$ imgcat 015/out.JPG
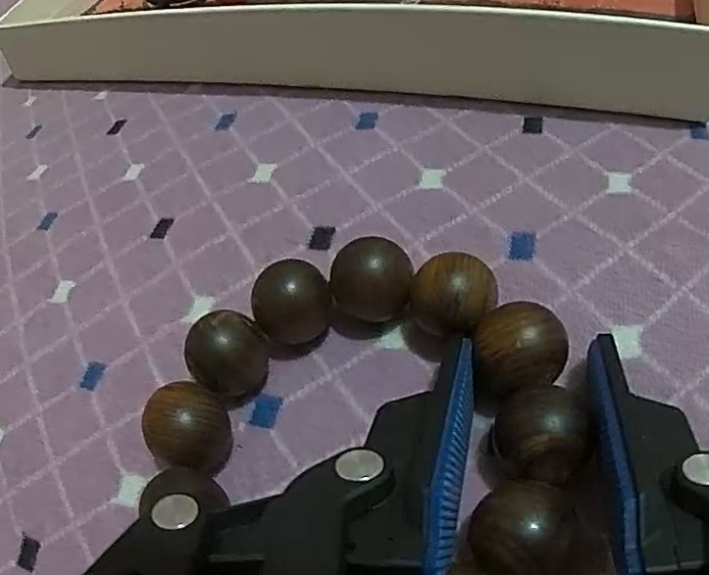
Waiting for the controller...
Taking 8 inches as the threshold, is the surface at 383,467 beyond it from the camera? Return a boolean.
false
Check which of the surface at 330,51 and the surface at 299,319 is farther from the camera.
the surface at 330,51
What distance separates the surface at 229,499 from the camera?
4.6 inches
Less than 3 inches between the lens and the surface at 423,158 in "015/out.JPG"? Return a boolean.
false
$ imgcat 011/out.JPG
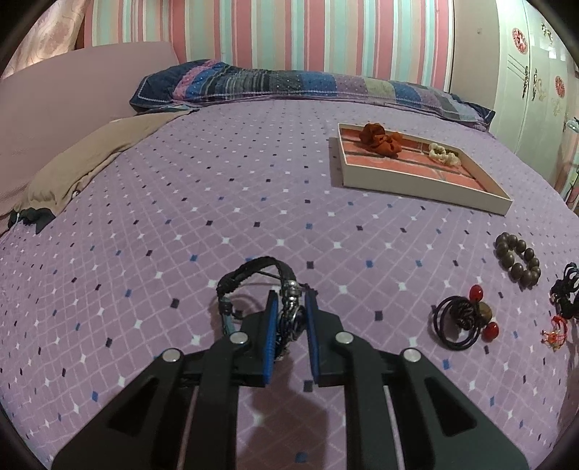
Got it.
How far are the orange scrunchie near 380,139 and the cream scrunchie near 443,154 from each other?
6.2 inches
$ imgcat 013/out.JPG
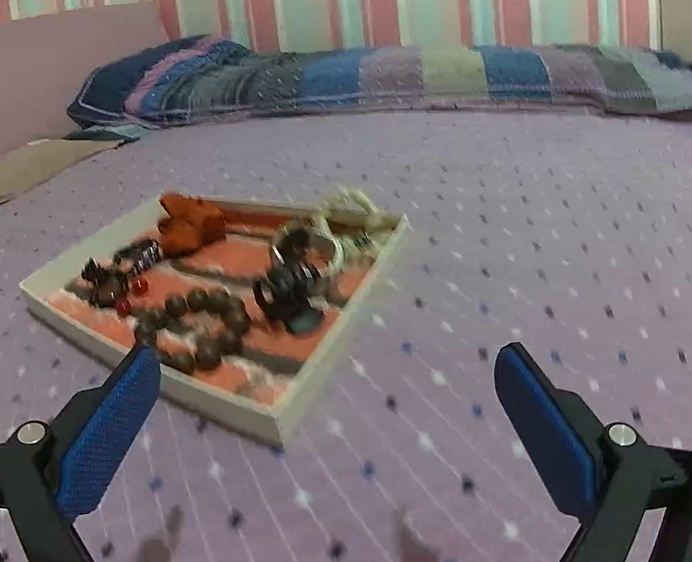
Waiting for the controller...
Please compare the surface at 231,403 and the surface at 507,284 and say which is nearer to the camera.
the surface at 231,403
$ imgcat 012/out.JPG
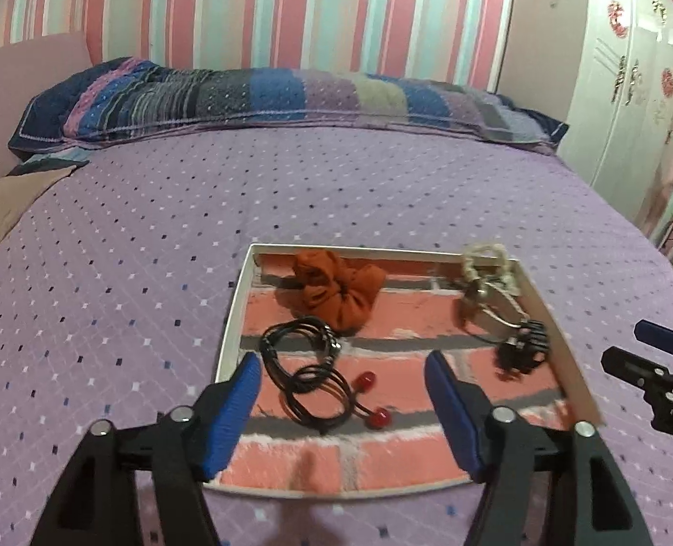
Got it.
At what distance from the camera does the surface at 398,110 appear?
33.1 inches
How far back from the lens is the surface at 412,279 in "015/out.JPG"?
5.3 inches
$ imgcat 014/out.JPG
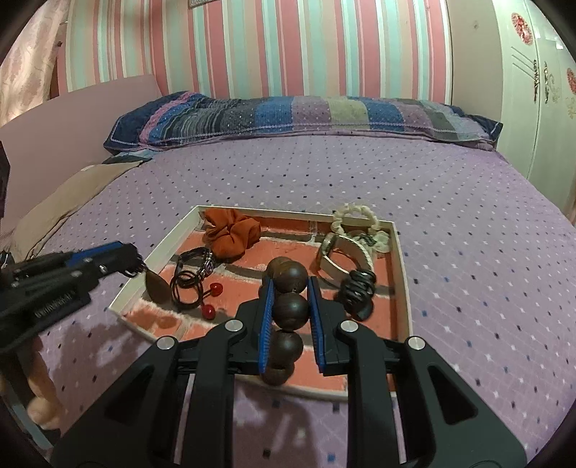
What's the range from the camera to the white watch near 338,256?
11.7 inches
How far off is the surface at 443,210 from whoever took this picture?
14.6 inches
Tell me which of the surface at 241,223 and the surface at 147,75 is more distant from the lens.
the surface at 147,75
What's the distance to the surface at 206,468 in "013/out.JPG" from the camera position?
8.1 inches
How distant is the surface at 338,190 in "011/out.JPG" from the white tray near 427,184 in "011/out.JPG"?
5.3 inches
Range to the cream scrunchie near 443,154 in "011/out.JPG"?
14.9 inches
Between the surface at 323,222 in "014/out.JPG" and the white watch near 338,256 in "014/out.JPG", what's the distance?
2.3 inches
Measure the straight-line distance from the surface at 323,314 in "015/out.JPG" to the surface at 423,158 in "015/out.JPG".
2.5 inches
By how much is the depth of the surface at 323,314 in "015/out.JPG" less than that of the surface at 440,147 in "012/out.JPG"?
25.5 inches
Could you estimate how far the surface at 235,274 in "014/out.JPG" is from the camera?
11.2 inches
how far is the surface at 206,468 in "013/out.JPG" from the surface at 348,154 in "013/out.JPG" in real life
22.0 inches
